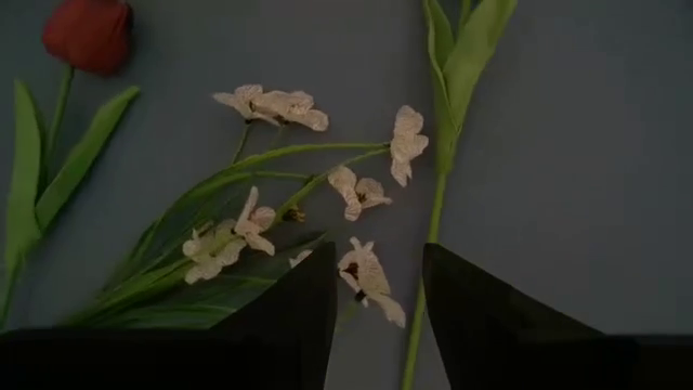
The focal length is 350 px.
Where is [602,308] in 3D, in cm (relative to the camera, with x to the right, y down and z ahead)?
(11.5, 5.0, 15.8)

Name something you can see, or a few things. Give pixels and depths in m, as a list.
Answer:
- white spray (287, 211): 0.173 m
- red tulip (88, 33): 0.175 m

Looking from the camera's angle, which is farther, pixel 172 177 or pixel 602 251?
pixel 172 177

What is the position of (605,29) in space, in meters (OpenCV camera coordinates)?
(0.124, -0.081, 0.168)

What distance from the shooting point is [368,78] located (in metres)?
0.18

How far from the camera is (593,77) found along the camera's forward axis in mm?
167

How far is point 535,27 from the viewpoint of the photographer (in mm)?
172

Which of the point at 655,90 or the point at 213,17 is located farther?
the point at 213,17

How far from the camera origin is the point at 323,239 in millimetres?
172

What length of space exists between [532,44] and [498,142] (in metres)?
0.05

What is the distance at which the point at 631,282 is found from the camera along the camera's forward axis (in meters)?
0.16

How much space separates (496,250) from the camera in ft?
0.54

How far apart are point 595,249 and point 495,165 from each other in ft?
0.19

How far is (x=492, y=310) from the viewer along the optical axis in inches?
2.59

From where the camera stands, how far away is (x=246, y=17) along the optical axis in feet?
0.63

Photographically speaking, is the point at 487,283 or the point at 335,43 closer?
the point at 487,283

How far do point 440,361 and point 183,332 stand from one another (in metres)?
0.15

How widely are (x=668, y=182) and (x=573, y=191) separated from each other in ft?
0.14
